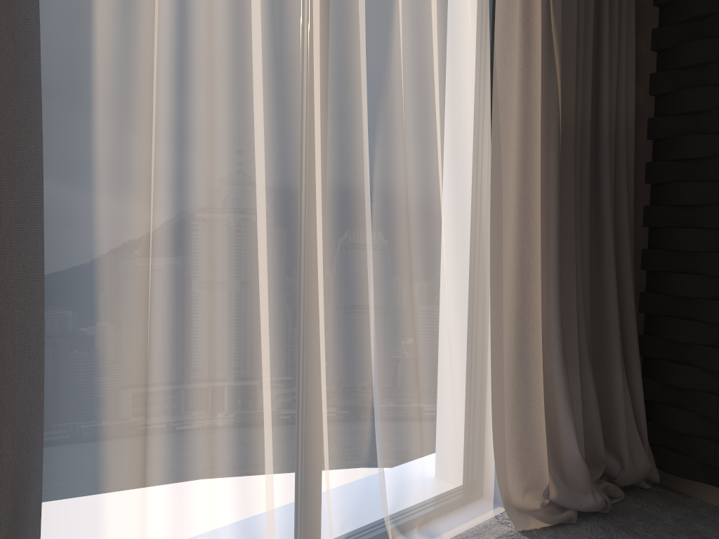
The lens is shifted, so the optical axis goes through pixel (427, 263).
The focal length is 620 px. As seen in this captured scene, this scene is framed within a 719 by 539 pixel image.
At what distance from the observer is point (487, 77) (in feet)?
7.39

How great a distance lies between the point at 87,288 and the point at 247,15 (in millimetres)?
747

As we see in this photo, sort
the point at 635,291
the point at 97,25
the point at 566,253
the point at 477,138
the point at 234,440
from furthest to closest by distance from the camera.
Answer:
the point at 635,291 > the point at 566,253 > the point at 477,138 > the point at 234,440 > the point at 97,25

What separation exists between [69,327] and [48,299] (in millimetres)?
74

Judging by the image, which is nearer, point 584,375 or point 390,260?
point 390,260

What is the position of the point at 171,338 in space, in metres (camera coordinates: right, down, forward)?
(-0.62, 0.18, 1.51)

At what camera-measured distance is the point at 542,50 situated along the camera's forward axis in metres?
2.39

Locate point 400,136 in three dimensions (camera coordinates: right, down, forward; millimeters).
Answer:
(-83, -395, 1921)

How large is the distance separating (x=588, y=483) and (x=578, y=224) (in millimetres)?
1043

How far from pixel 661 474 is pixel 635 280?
0.91m

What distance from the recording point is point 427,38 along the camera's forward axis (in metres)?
1.99

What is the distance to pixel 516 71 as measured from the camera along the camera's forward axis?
7.68 ft

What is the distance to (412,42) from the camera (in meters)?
1.99

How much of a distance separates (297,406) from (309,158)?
686mm

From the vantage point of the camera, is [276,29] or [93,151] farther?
[276,29]

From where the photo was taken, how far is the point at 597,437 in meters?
2.59

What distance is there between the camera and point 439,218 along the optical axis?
207cm

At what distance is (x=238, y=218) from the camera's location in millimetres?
1557

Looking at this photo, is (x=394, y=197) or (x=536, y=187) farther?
(x=536, y=187)

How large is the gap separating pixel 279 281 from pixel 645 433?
6.23ft

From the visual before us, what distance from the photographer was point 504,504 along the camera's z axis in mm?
2382

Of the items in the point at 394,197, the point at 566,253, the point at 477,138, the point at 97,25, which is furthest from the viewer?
the point at 566,253

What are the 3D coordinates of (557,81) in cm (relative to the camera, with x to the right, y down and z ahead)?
(51, -70, 239)
